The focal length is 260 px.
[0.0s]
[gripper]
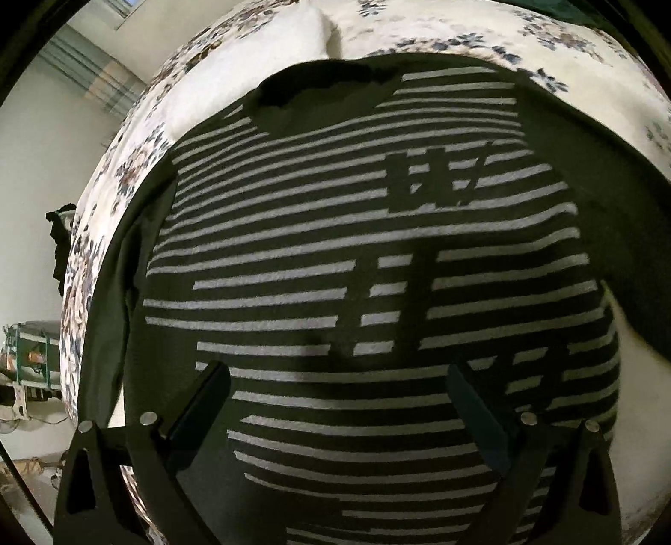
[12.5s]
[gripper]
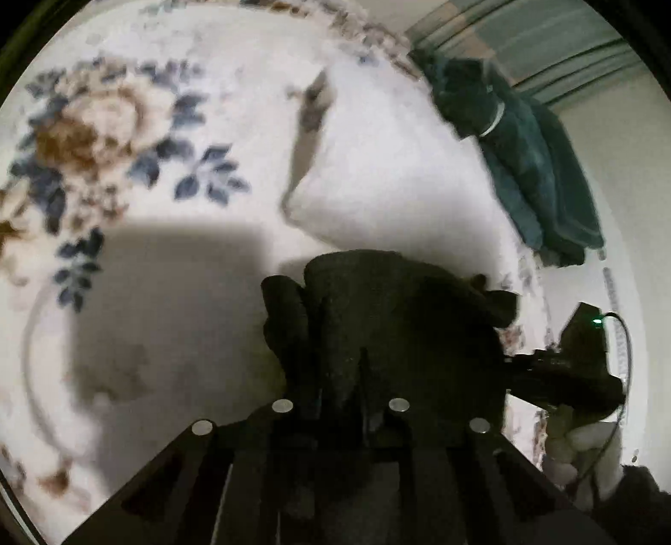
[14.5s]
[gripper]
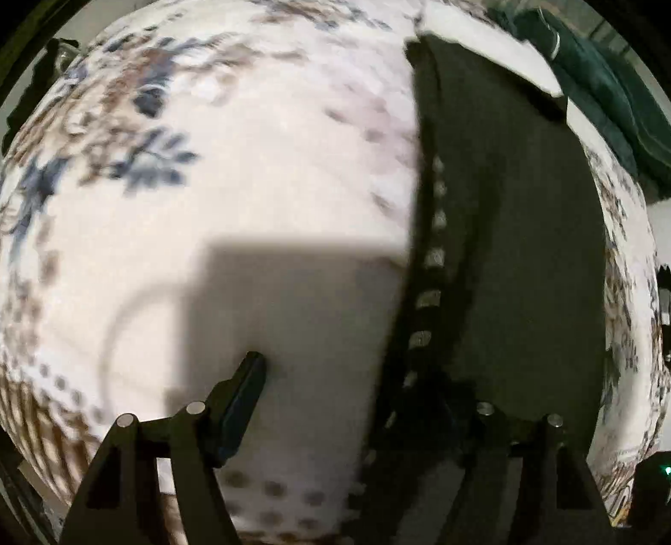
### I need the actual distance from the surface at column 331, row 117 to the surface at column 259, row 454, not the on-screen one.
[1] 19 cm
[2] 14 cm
1

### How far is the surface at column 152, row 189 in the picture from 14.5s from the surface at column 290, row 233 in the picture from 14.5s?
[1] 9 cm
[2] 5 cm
1

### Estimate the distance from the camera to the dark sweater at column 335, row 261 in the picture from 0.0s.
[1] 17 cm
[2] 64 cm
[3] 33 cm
1

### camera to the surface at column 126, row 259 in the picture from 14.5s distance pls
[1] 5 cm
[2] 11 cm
2

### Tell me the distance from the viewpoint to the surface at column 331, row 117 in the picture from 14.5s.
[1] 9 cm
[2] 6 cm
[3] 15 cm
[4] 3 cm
3

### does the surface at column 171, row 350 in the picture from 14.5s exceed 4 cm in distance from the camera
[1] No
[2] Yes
2

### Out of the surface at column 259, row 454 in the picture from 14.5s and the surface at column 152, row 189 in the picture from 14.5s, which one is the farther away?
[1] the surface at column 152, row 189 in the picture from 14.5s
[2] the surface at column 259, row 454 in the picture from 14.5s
1

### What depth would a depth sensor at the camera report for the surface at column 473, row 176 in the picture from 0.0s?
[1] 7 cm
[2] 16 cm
2

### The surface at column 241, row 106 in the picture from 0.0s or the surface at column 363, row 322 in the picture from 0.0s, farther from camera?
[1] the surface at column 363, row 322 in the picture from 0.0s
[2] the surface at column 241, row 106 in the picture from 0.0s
2

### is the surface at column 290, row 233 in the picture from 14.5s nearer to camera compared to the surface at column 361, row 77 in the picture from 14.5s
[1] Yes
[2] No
1

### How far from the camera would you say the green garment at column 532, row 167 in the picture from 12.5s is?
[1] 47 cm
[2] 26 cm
1

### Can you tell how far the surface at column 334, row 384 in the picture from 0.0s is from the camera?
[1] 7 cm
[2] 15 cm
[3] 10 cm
2

